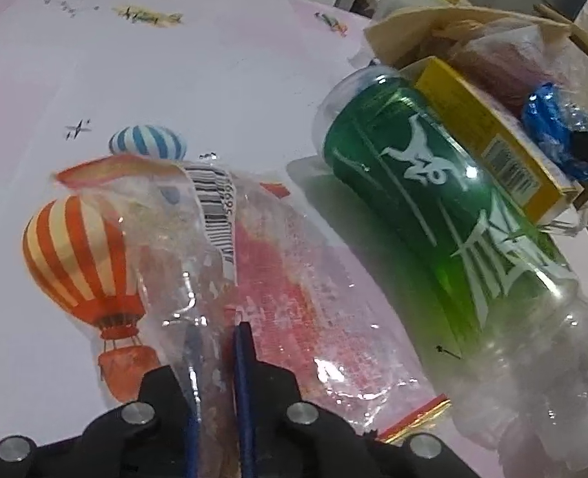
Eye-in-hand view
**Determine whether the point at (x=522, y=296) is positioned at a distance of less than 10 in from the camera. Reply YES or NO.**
YES

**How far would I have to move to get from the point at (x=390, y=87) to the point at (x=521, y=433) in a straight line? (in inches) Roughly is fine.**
around 8 in

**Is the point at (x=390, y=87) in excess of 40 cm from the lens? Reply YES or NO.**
NO

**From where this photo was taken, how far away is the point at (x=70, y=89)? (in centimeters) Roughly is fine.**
around 20 cm

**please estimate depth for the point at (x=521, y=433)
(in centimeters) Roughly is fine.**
around 17 cm

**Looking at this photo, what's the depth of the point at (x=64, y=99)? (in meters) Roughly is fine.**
around 0.19 m

